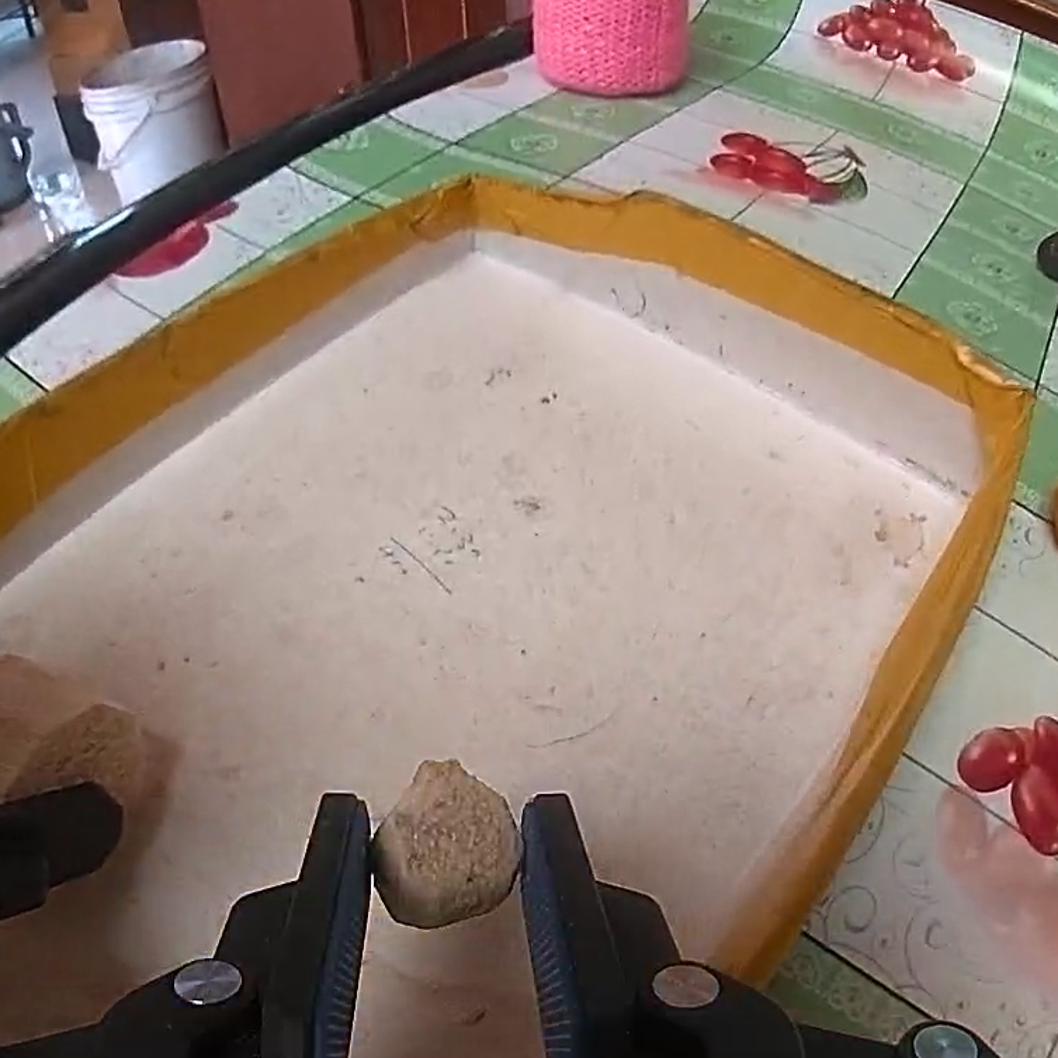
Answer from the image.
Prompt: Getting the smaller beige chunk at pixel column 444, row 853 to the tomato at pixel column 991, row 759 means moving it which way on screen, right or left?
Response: right

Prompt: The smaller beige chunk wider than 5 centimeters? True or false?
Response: false

